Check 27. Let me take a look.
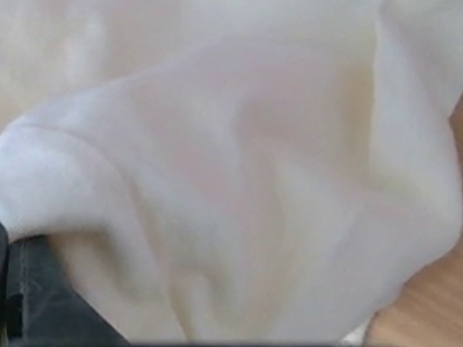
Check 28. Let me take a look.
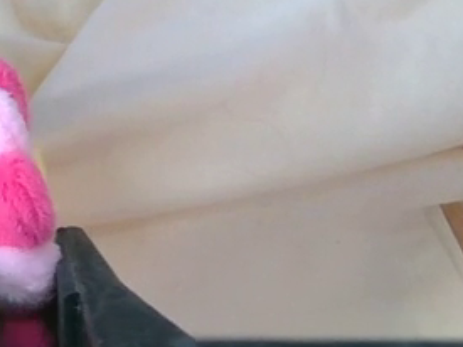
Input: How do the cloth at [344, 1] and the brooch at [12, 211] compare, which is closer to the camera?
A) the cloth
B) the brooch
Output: B
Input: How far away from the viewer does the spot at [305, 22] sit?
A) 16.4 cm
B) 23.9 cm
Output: B
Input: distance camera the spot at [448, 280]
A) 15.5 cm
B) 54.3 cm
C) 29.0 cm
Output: C
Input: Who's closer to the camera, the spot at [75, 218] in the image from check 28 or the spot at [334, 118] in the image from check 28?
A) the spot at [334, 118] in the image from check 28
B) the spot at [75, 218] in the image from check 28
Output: B
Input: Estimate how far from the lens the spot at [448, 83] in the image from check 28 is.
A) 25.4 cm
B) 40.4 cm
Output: A
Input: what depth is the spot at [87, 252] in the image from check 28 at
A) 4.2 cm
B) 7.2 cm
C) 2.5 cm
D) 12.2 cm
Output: D
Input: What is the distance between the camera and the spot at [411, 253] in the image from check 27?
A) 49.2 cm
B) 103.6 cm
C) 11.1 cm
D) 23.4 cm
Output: D
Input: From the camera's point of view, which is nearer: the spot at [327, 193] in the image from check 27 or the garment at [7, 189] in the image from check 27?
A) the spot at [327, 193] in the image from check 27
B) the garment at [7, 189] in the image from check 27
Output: B
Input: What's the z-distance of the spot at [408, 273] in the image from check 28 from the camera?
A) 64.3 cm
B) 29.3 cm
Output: B
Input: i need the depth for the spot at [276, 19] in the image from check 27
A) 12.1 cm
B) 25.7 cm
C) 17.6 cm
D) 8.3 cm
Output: B
